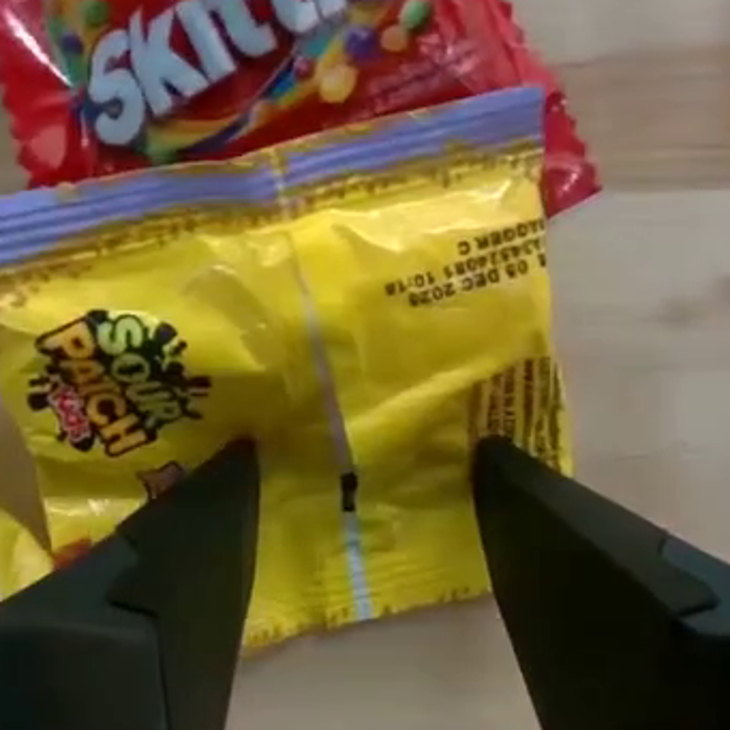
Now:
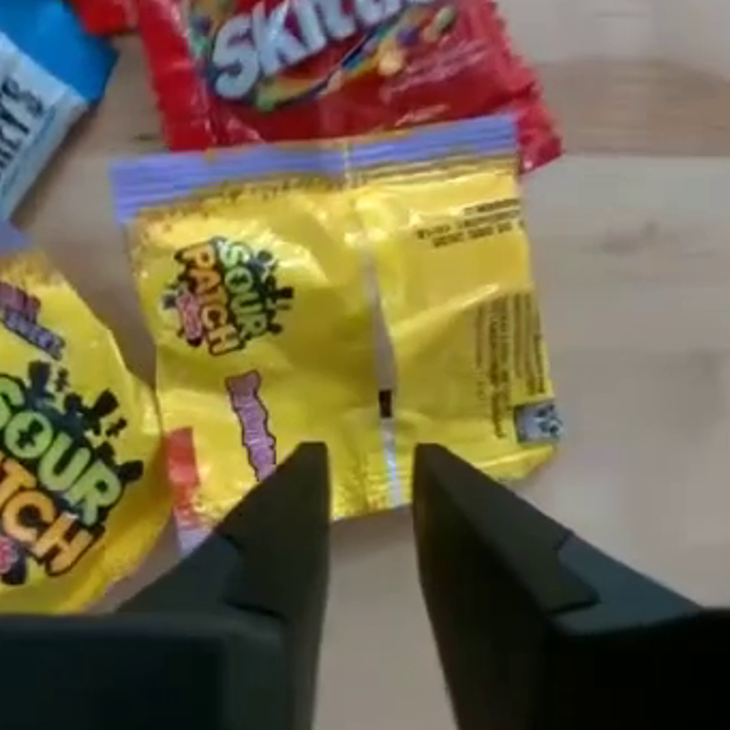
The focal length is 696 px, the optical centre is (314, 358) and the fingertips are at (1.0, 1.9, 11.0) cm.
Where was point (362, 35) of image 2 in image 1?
[291, 47]
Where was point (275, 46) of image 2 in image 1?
[159, 72]
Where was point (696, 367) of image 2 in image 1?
out of view
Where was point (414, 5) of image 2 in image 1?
out of view
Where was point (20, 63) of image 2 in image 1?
out of view
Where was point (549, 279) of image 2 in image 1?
[579, 368]
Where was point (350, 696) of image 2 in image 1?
out of view
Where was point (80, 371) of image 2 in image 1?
out of view
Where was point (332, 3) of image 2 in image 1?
[237, 6]
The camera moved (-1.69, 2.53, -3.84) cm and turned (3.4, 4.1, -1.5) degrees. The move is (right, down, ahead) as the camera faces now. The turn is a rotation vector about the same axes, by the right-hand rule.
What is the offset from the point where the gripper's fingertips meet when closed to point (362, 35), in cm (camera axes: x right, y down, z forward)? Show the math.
In image 1: (291, 47)
Lens distortion: small
With the camera's turn undone = (291, 47) rotated by (-3.4, -4.1, 1.5) degrees = (250, 93)
Parallax in x = 250 - 362 = -112 px
Pixels from centre = 250 - 314 = -64 px
Depth = (focal length * move right - pixels from centre * move ahead) / parallax = (696 * (-1.69) - (-64) * (-3.84)) / (-112) = (-1176.24 - 245.76) / (-112) = -1422 / (-112) = 12.7 cm
Right of the camera = (x - centre x) * depth / focal length = (362 - 314) * 12.7 / 696 = 0.9 cm
Down from the camera = (y - centre y) * depth / focal length = (35 - 358) * 12.7 / 696 = -5.9 cm
Offset = (right, down, depth) - fingertips = (0.9, -5.9, 12.7) - (1.0, 1.9, 11.0) = (-0.1, -7.8, 1.7) cm
Between the fingers? no
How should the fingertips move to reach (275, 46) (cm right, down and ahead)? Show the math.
In image 1: (159, 72)
Lens distortion: small
With the camera's turn undone = (159, 72) rotated by (-3.4, -4.1, 1.5) degrees = (117, 110)
Parallax in x = 117 - 275 = -158 px
Pixels from centre = 117 - 314 = -197 px
Depth = (focal length * move right - pixels from centre * move ahead) / parallax = (696 * (-1.69) - (-197) * (-3.84)) / (-158) = (-1176.24 - 756.48) / (-158) = -1932.72 / (-158) = 12.2 cm
Right of the camera = (x - centre x) * depth / focal length = (275 - 314) * 12.2 / 696 = -0.7 cm
Down from the camera = (y - centre y) * depth / focal length = (46 - 358) * 12.2 / 696 = -5.5 cm
Offset = (right, down, depth) - fingertips = (-0.7, -5.5, 12.2) - (1.0, 1.9, 11.0) = (-1.7, -7.4, 1.2) cm
Between the fingers? no
